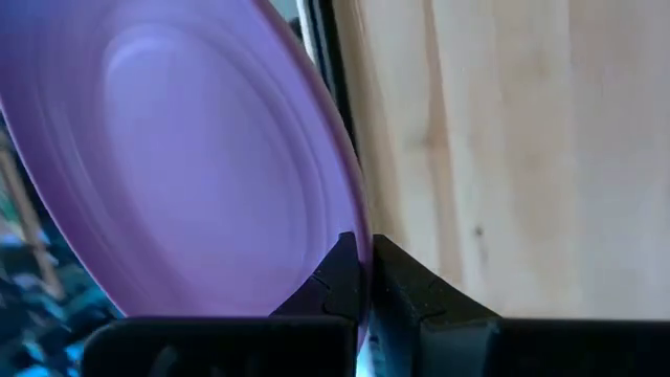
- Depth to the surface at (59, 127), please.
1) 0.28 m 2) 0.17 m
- 2)
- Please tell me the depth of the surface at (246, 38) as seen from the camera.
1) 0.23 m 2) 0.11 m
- 2)
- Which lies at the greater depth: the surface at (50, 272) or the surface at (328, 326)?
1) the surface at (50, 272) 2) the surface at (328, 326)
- 1)
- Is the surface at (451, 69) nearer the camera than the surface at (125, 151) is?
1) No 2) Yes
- 1)
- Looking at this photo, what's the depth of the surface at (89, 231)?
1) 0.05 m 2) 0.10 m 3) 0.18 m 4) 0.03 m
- 3)
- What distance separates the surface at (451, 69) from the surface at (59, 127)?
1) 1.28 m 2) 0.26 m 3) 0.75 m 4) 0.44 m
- 2)
